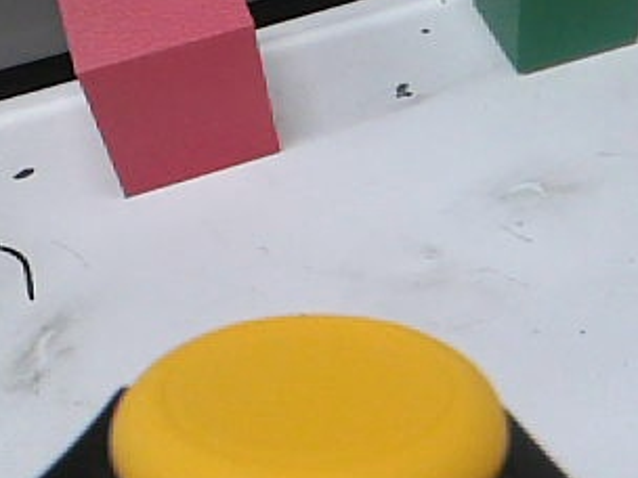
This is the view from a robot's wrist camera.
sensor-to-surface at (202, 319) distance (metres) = 0.33
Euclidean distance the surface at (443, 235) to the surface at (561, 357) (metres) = 0.06
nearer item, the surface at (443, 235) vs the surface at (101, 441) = surface at (101, 441)
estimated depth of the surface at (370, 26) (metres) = 0.42
